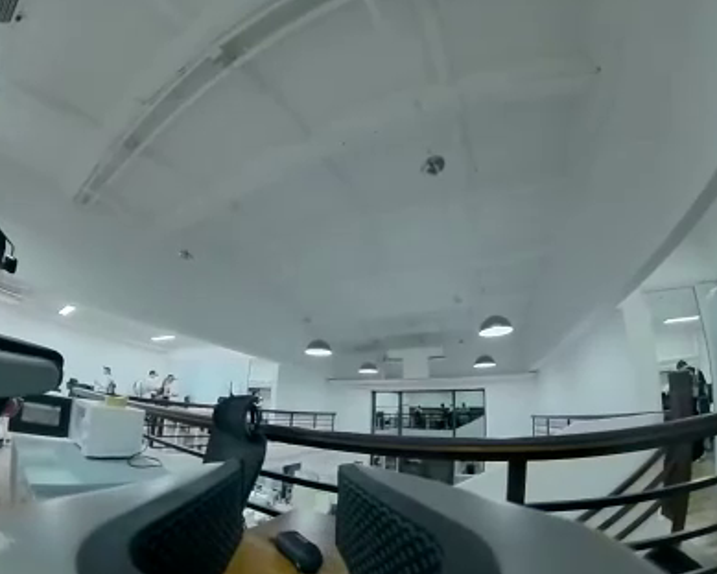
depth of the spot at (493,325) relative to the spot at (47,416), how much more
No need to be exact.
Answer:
I'd say 3.1 metres.
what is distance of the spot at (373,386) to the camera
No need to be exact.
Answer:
Around 6.7 metres.
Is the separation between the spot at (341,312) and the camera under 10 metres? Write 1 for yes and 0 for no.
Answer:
1
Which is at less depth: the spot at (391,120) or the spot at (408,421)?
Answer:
The closer one is the spot at (391,120).
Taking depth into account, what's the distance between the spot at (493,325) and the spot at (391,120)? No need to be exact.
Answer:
Around 2.9 metres.
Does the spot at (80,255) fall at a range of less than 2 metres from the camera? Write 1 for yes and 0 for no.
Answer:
0
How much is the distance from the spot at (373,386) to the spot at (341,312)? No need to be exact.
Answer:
That's roughly 2.3 metres.
